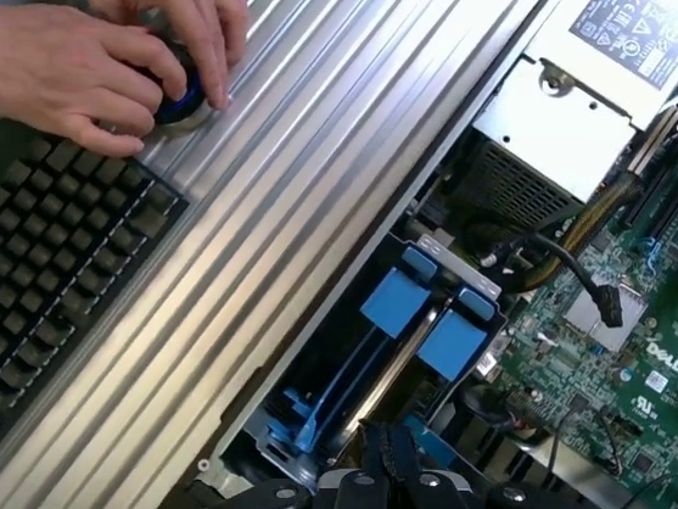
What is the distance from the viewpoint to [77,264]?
1.169 ft

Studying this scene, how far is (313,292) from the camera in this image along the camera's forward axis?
384 mm

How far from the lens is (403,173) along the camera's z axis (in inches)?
15.52

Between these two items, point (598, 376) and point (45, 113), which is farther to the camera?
point (598, 376)

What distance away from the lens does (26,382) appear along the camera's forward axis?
352 mm

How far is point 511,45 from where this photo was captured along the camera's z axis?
21.9cm

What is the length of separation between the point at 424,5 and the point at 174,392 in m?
0.39

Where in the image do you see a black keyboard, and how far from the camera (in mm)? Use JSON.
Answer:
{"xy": [44, 267], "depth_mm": 358}

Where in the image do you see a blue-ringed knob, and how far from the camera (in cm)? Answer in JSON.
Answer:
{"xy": [179, 104], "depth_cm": 37.4}

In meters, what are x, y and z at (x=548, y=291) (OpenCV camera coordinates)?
(0.156, 0.028, 0.353)

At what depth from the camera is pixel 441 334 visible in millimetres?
217

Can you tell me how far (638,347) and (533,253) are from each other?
0.10 metres

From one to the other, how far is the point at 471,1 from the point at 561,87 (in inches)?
9.40

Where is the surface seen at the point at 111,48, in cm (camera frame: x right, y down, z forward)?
(-14.7, -13.4, 31.1)

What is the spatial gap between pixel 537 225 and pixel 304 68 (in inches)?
9.73

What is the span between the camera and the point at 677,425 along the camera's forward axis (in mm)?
335

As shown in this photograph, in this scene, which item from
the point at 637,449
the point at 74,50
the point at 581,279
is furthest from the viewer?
the point at 637,449

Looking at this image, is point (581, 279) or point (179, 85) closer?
point (581, 279)

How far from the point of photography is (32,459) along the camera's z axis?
1.222 feet
